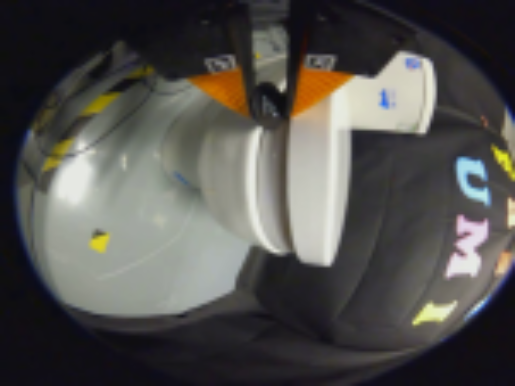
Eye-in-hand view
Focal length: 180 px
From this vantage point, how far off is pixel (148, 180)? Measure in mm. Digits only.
348
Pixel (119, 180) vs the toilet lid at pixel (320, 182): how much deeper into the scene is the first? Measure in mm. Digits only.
165
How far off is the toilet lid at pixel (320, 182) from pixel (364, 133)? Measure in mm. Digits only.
967
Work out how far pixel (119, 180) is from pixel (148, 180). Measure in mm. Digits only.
76
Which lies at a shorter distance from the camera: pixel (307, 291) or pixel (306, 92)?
pixel (306, 92)
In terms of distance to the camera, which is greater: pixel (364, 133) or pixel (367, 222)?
pixel (364, 133)
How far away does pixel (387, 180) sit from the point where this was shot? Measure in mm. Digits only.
656
